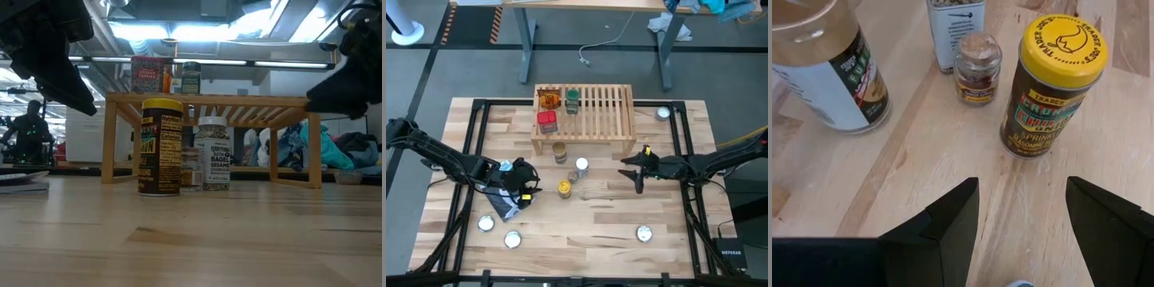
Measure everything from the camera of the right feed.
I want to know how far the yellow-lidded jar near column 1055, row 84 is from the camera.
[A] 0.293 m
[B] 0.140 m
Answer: B
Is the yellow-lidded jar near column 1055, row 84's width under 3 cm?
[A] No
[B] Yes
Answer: A
